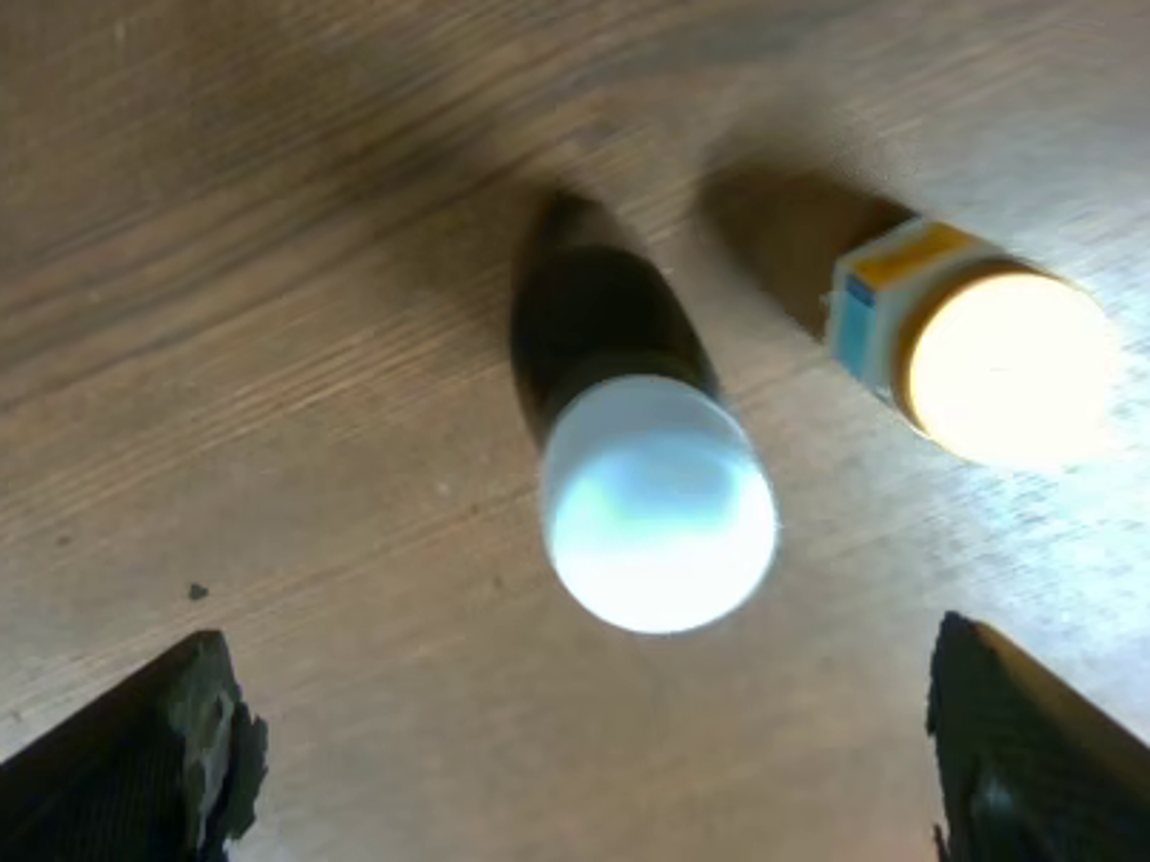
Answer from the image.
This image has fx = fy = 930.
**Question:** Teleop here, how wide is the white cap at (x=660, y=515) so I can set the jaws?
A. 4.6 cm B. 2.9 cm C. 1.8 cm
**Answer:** B

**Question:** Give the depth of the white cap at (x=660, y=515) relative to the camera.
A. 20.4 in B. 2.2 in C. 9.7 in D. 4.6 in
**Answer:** D

